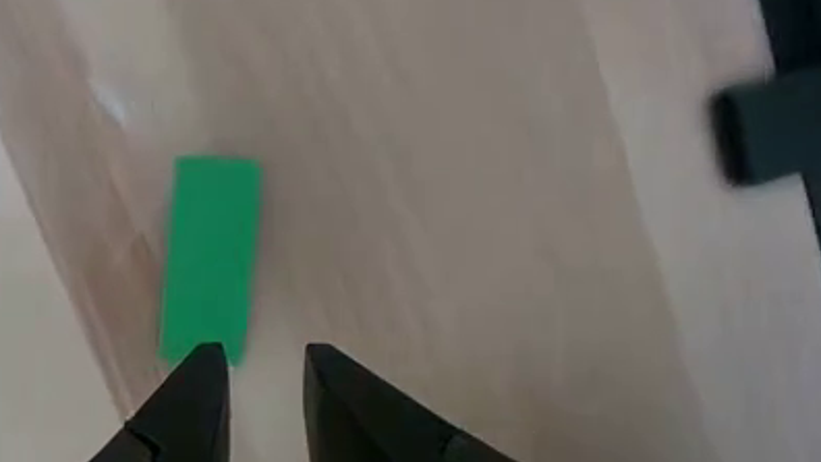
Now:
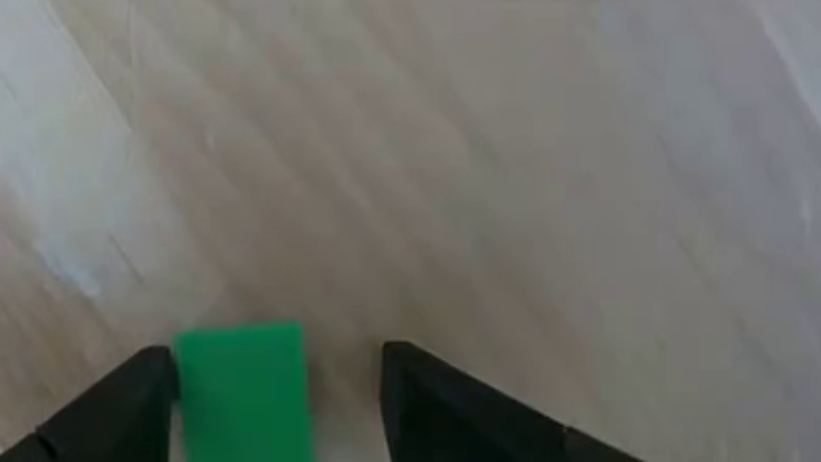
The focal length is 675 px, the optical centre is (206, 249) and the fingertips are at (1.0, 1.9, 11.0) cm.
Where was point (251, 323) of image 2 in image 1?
[225, 157]
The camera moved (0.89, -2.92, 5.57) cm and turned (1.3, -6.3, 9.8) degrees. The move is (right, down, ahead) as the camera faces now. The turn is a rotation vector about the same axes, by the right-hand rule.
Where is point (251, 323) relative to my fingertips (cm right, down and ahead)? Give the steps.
Match in image 1: (225, 157)
Lens distortion: small
With the camera's turn undone = (225, 157) rotated by (-1.3, 6.3, -9.8) degrees = (284, 164)
Parallax in y = 164 − 323 = -159 px
Pixels from centre = 164 − 249 = -85 px
Depth = (focal length × move down − pixels from centre × move ahead) ÷ parallax = (675 × (-2.92) − (-85) × 5.57) ÷ (-159) = (-1971 − (-473.45)) ÷ (-159) = -1497.55 ÷ (-159) = 9.4 cm
Right of the camera = (x − centre x) × depth ÷ focal length = (251 − 206) × 9.4 ÷ 675 = 0.6 cm
Down from the camera = (y − centre y) × depth ÷ focal length = (323 − 249) × 9.4 ÷ 675 = 1.0 cm
Offset = (right, down, depth) − fingertips = (0.6, 1.0, 9.4) − (1.0, 1.9, 11.0) = (-0.4, -0.9, -1.6) cm
Is that point where the fingertips would close? maybe
